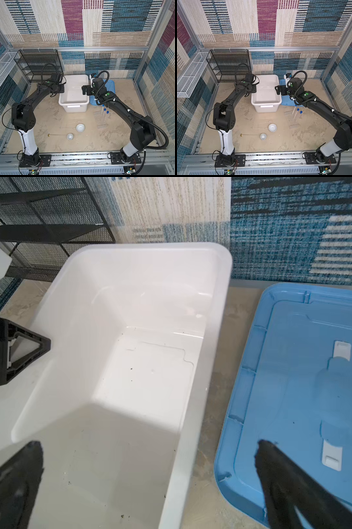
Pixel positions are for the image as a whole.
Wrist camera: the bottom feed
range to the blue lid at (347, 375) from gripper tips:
34.0 centimetres
